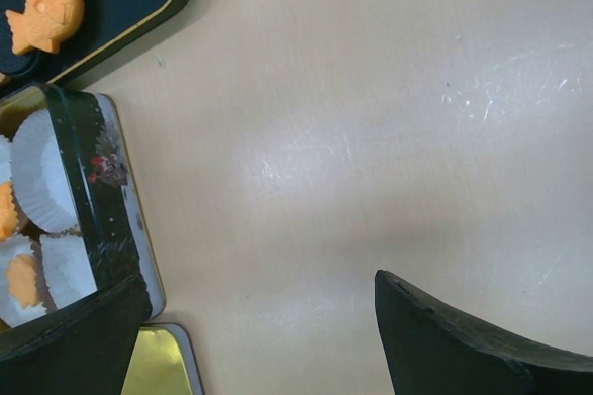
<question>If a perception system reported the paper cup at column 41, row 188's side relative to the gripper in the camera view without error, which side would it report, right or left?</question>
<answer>Left</answer>
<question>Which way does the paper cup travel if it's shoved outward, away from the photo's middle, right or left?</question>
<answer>Left</answer>
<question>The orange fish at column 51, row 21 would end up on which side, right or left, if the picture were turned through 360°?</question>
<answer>Left</answer>
